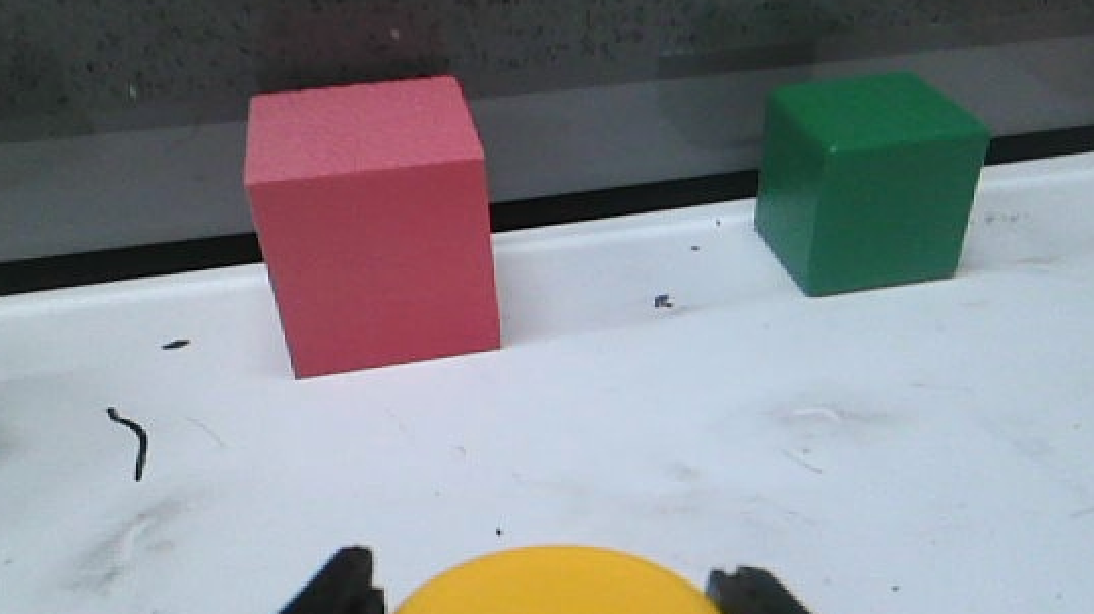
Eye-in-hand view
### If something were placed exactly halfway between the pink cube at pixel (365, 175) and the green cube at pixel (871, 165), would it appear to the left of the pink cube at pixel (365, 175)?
no

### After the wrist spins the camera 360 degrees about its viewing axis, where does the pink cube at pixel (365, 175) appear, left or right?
left

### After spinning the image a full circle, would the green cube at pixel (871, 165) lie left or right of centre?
right

